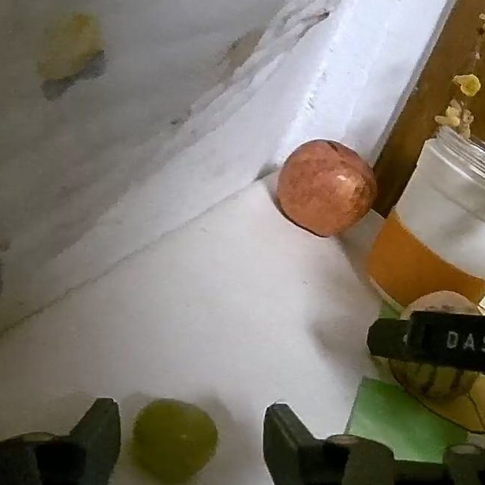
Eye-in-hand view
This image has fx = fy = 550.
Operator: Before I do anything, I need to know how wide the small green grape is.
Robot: 2.5 centimeters
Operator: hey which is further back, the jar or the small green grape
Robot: The jar
